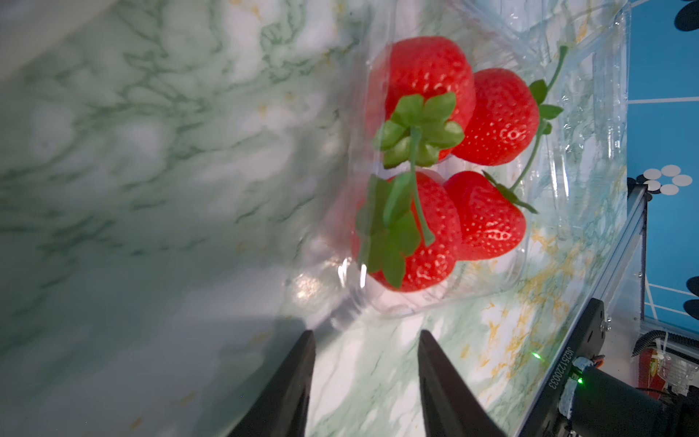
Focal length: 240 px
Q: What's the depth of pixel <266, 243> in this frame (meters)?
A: 0.083 meters.
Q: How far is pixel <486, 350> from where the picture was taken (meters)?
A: 0.173 meters.
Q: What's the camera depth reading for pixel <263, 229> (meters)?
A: 0.082 meters.
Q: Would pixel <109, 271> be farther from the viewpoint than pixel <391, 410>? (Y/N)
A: N.
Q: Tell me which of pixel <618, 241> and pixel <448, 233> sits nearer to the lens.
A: Pixel <448, 233>.
